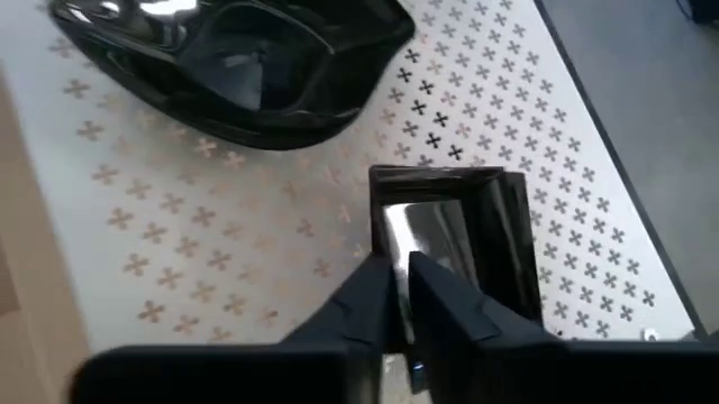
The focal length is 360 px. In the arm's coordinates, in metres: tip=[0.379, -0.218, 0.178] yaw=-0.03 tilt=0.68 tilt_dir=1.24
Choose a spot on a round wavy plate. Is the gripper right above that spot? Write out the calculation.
Round wavy plate: pixel (240, 67)
Spot straight below the gripper: (375, 272)
Error right in the picture: about -0.053 m
Error up in the picture: about 0.063 m
Picture right, in the arm's axes = (cos(yaw), sin(yaw)) = (cos(-0.03), sin(-0.03)) = (1.000, -0.030)
Picture up, in the arm's axes = (-sin(yaw), cos(yaw)) = (0.030, 1.000)
Move = error right * picture right + error up * picture up = -0.053 * (1.000, -0.030) + 0.063 * (0.030, 1.000) = (-0.051, 0.065) m
Goal = tip + move = (0.379, -0.218) + (-0.051, 0.065) = (0.328, -0.153) m
Length of the move = sqrt((-0.051)^2 + 0.065^2) = 0.083 m
Lined up (within 0.02 m)? 0.083 >= 0.02, so no
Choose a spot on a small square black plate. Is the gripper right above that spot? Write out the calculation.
Small square black plate: pixel (455, 240)
Spot straight below the gripper: (375, 272)
Error right in the picture: about 0.024 m
Error up in the picture: about 0.011 m
Picture right, in the arm's axes = (cos(yaw), sin(yaw)) = (cos(-0.03), sin(-0.03)) = (1.000, -0.030)
Picture up, in the arm's axes = (-sin(yaw), cos(yaw)) = (0.030, 1.000)
Move = error right * picture right + error up * picture up = 0.024 * (1.000, -0.030) + 0.011 * (0.030, 1.000) = (0.024, 0.010) m
Goal = tip + move = (0.379, -0.218) + (0.024, 0.010) = (0.403, -0.208) m
Length of the move = sqrt(0.024^2 + 0.010^2) = 0.026 m
Lined up (within 0.02 m)? 0.026 >= 0.02, so no
